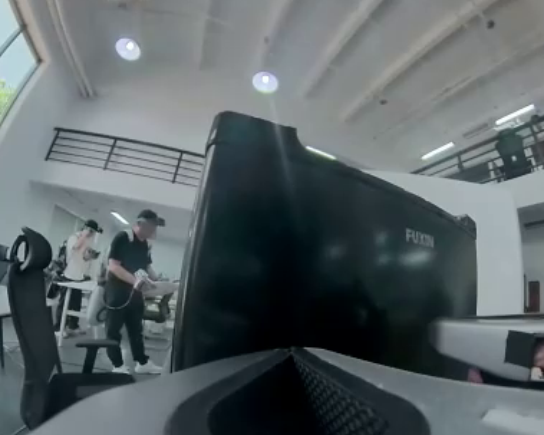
Pixel (467,270) and pixel (194,249) differ in depth, and the closer of them is pixel (194,249).
Along the optical axis, pixel (241,101) is offset behind pixel (238,52) by 0.76 meters.
The camera is separated from pixel (244,49) by 4.58 meters.
Comparing pixel (481,286) and pixel (458,122), the more distant object is pixel (458,122).
The estimated distance from pixel (467,270) to pixel (238,52) is 6.14 meters.
